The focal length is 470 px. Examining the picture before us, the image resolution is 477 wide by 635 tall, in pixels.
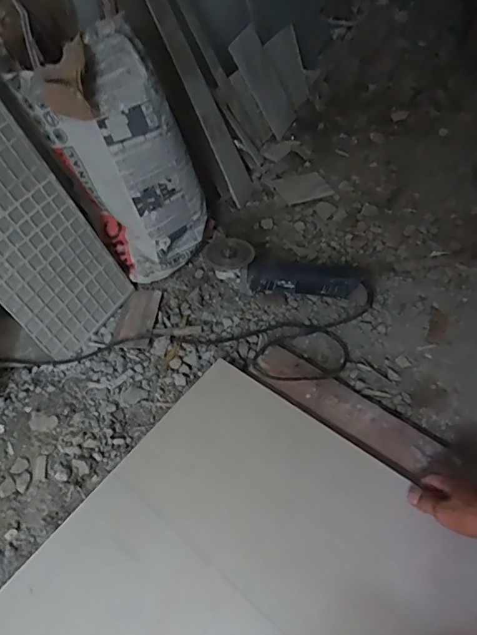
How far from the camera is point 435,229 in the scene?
1.096m

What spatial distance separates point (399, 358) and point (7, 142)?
785mm

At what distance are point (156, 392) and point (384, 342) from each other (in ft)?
1.434

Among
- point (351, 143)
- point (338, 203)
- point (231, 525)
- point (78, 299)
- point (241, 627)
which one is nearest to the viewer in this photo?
point (241, 627)

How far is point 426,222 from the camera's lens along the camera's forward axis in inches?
43.50

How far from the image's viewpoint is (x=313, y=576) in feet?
2.004

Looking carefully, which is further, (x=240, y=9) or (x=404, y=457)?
(x=240, y=9)

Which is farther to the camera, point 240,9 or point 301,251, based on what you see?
point 240,9

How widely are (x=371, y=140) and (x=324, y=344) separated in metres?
0.735

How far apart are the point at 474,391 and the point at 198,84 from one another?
89.1 centimetres

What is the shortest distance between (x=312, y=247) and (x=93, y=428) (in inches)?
24.11

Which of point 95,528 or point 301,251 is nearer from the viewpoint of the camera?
point 95,528

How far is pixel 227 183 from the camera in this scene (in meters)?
1.187

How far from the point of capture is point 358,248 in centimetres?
106.3

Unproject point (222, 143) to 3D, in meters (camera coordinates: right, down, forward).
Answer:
(-0.039, -0.428, 1.154)

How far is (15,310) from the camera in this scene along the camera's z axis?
817mm

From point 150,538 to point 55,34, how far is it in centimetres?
91.5

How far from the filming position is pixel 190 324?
0.945 meters

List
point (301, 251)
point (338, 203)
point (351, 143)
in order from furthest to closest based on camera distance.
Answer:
point (351, 143), point (338, 203), point (301, 251)

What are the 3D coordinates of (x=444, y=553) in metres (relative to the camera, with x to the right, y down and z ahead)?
(0.269, 0.309, 0.614)

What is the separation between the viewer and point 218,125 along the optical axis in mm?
1149

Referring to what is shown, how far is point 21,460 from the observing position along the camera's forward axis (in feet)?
2.551

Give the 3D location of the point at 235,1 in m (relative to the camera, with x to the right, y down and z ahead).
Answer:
(-0.010, -0.915, 1.358)
